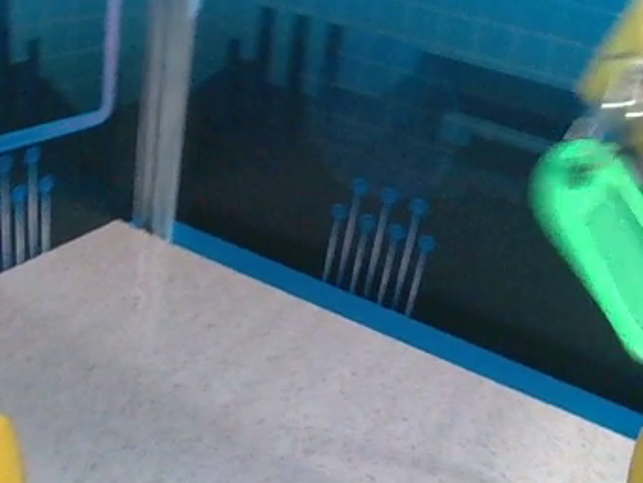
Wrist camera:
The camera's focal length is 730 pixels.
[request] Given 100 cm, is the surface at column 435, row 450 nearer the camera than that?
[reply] Yes
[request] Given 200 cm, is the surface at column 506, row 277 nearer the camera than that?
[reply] Yes
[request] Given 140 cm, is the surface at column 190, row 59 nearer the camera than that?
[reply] Yes
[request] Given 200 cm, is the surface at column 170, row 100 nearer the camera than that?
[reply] Yes
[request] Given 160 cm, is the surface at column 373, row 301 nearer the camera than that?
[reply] Yes
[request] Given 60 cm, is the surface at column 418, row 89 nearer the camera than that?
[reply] No
